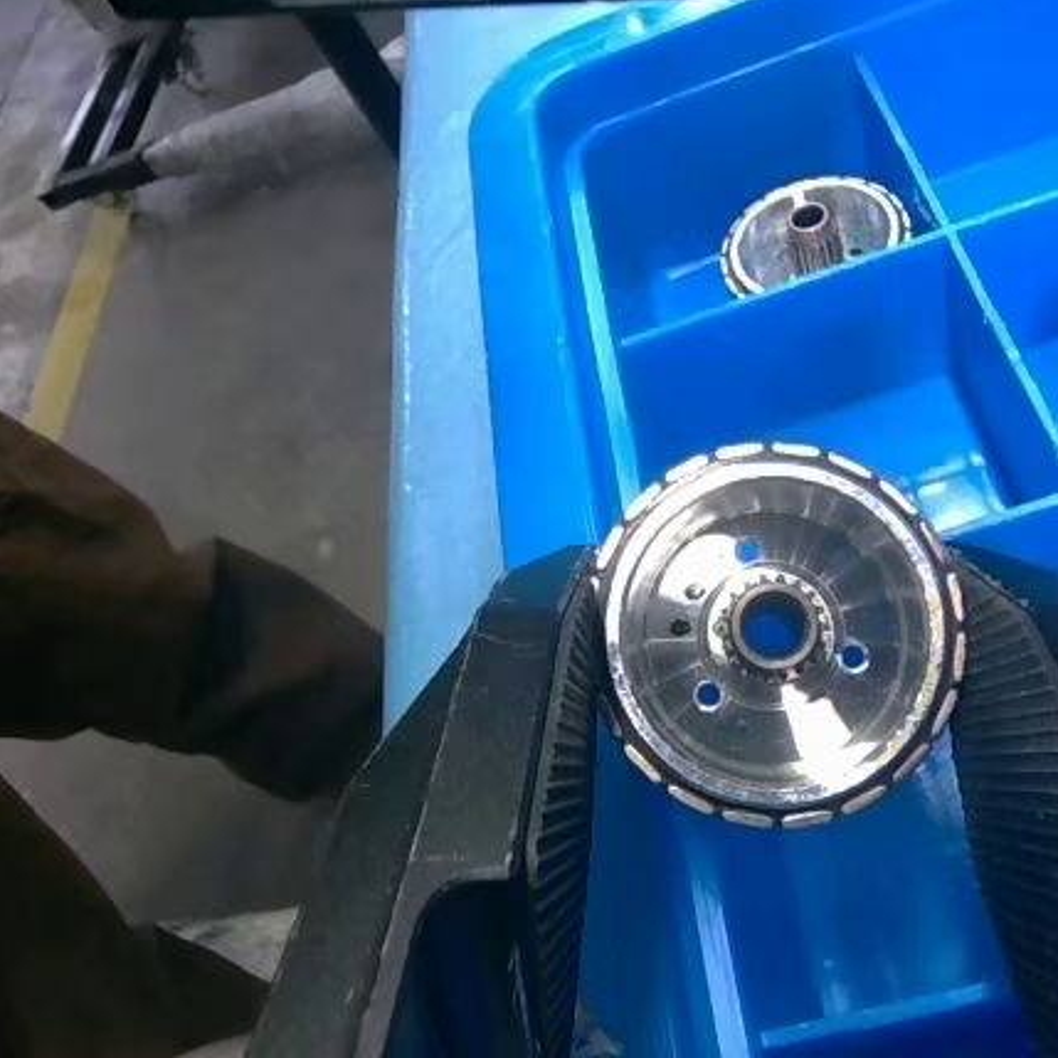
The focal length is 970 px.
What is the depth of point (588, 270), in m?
0.157
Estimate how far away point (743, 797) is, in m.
0.095
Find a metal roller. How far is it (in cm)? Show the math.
Pixel: (778, 590)
Edges: (609, 645), (963, 623)
Size in pixels = √((963 − 609)² + (645 − 623)²) = 355 px
Physical size ≈ 3.3 cm
Depth = focal length × physical size ÷ size in pixels = 970 × 3.3 ÷ 355 = 9.0 cm
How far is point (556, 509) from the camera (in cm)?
12.3
